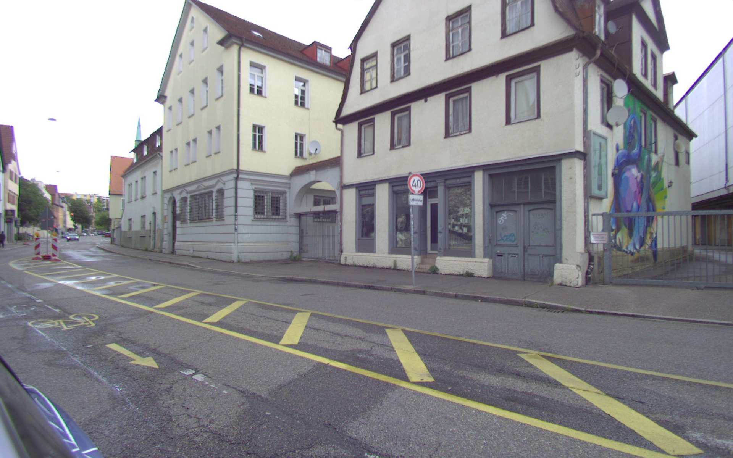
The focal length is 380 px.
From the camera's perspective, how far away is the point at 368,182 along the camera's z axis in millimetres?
16509

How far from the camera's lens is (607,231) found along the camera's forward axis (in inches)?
419

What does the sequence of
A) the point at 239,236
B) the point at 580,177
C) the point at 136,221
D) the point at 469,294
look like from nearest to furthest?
the point at 469,294
the point at 580,177
the point at 239,236
the point at 136,221

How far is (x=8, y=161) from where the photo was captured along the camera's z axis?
1777 inches

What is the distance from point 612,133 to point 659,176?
597 cm

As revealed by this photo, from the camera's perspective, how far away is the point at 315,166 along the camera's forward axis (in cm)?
1944

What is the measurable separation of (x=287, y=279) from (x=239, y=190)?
304 inches

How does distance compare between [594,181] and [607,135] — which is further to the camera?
[607,135]

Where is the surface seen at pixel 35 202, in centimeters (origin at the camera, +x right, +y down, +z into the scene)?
(-5516, -409, 6451)

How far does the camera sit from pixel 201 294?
31.9 ft

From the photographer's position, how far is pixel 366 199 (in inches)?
660

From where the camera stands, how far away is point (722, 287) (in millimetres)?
9526

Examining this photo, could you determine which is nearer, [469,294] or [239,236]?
[469,294]

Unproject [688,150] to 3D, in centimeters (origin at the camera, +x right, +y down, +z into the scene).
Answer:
(1726, -394, 2006)

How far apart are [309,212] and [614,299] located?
1416cm

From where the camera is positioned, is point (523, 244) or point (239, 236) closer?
point (523, 244)

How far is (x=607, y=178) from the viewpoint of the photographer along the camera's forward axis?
11605 mm

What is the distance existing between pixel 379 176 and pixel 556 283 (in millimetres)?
7941

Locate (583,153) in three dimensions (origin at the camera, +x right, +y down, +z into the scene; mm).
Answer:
(6214, -2005, 10613)

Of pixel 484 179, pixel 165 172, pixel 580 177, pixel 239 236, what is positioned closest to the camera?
pixel 580 177

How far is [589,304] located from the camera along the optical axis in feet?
27.2

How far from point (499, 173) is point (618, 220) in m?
3.50

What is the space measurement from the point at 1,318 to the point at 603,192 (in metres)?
14.7
